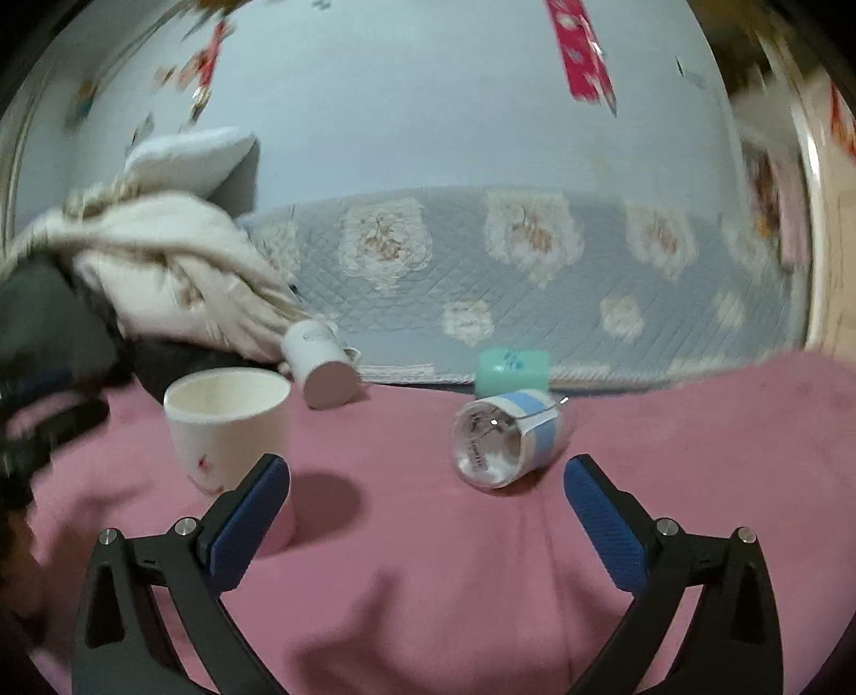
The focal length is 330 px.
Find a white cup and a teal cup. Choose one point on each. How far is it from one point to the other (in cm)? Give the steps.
White cup: pixel (321, 364), depth ≈ 36.5 cm
Teal cup: pixel (512, 369), depth ≈ 38.3 cm
Offset across the image ≈ 22.3 cm
Depth offset = 38.3 - 36.5 = 1.8 cm
Distance = √(offset across the image² + depth offset²) = √(22.3² + 1.8²) = 22.4 cm
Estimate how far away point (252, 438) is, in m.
0.140
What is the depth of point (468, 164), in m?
0.628
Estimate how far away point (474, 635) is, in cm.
12.9
